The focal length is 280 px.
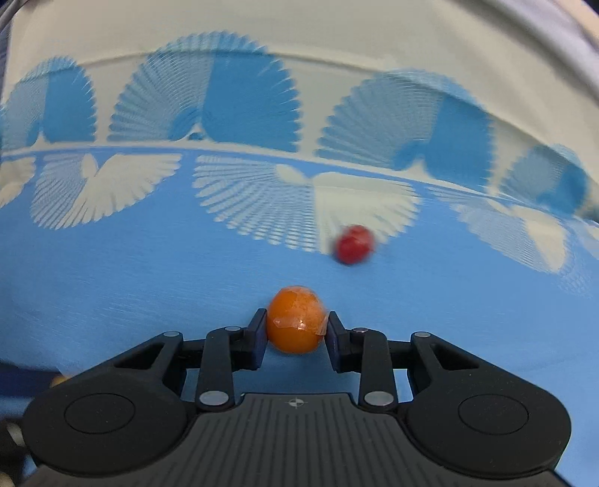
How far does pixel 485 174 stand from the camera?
34.8cm

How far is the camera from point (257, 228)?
25.1 cm

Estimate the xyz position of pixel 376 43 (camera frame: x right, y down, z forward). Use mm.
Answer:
(99, -260, 270)

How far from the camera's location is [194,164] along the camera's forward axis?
12.72 inches

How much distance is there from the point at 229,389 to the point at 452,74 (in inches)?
16.28

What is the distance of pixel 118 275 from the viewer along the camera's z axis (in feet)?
0.645

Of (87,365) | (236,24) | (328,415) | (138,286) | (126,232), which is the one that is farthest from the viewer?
(236,24)

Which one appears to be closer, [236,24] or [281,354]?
[281,354]

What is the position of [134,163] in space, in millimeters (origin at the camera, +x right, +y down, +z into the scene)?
(-218, -117, 316)

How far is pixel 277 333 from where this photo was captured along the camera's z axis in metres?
0.126

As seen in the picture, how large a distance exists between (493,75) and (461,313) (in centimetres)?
34.7

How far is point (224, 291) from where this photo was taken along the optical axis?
7.71 inches

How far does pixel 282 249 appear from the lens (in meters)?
0.233

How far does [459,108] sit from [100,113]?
1.681 ft

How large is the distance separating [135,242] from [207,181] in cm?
11.3

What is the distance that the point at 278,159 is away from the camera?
0.343 m

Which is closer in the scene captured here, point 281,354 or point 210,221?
point 281,354

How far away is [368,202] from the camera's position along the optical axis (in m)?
0.295

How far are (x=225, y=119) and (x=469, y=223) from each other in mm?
327

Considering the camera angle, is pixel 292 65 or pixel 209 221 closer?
pixel 209 221

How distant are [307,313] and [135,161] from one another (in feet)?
1.086

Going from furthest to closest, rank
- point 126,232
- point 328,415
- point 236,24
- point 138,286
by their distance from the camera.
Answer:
point 236,24, point 126,232, point 138,286, point 328,415

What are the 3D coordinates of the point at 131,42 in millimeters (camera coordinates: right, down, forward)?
(-231, -289, 253)
